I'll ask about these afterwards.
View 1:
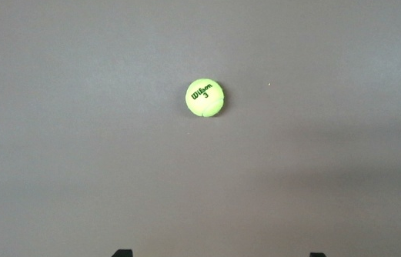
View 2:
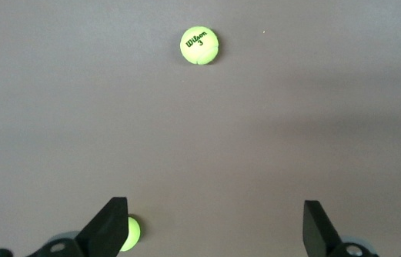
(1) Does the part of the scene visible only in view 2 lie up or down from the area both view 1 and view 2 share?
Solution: down
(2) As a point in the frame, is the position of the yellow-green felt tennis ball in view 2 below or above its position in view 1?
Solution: above
